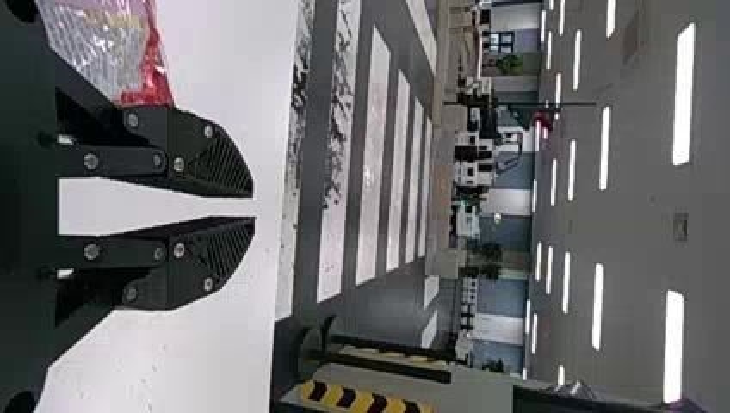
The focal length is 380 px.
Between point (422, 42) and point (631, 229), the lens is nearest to point (631, 229).
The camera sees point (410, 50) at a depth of 15.0 ft.
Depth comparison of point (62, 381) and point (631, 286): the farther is point (631, 286).
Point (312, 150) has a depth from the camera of 7.5 ft.
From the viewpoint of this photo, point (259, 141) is 1.7 ft away.
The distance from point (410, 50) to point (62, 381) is 15.7 ft.
